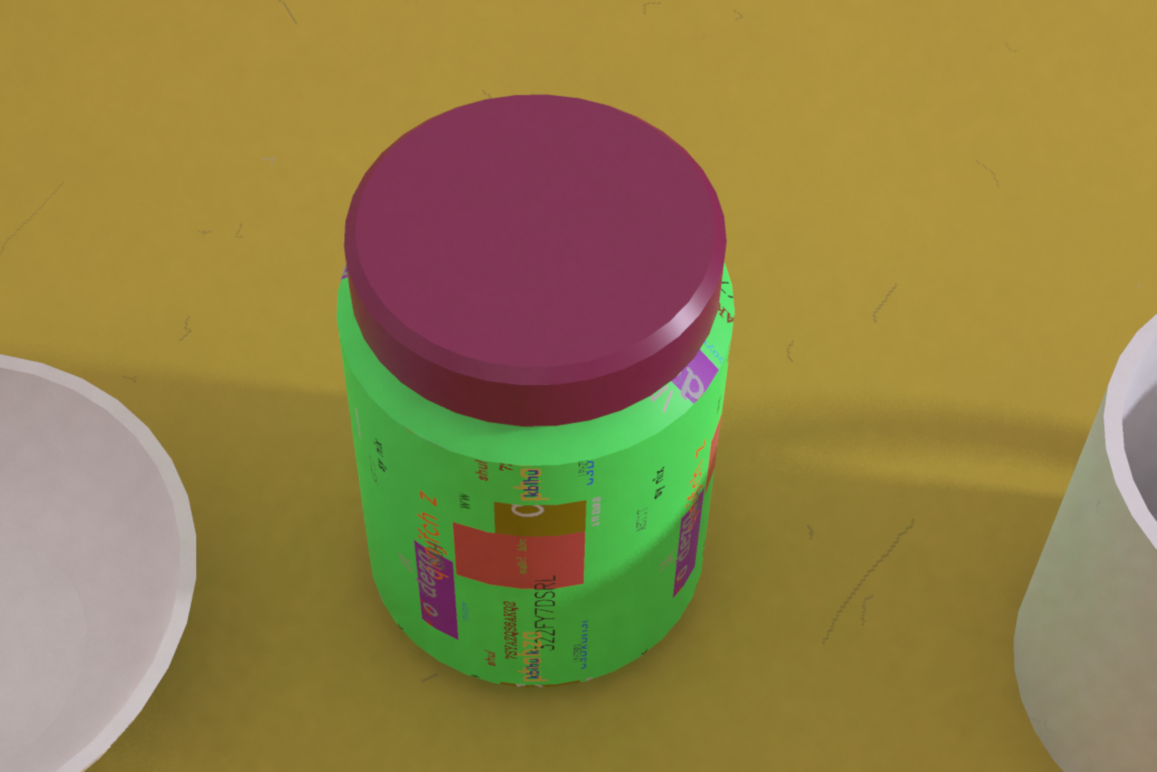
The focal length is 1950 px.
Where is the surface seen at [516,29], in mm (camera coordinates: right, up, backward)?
(-15, 89, -486)

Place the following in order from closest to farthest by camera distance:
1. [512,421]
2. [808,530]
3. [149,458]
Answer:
[512,421] < [149,458] < [808,530]

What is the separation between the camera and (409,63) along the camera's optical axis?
0.479 meters

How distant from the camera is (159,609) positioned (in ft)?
1.192

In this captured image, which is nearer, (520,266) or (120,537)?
(520,266)

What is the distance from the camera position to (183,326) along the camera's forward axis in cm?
42.9

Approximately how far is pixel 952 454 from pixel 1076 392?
0.033 m

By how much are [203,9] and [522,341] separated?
0.739 ft

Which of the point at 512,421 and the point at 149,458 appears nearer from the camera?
the point at 512,421

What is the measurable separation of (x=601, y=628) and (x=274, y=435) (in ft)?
0.309

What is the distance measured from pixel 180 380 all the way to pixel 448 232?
0.128m

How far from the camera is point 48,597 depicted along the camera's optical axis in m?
0.384

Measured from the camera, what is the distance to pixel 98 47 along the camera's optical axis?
480 millimetres

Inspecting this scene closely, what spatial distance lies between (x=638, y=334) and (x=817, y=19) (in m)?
0.213

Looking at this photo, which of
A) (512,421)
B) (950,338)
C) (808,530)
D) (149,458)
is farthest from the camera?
(950,338)

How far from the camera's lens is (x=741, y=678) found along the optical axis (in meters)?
0.380

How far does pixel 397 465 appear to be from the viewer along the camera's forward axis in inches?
12.85

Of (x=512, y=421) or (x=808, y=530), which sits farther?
(x=808, y=530)

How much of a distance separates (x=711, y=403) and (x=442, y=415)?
0.047m

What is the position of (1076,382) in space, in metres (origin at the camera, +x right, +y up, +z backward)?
(0.108, 0.001, -0.424)

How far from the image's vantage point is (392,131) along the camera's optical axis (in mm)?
465

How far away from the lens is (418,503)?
331 millimetres

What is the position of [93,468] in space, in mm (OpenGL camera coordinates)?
(-96, -16, -385)
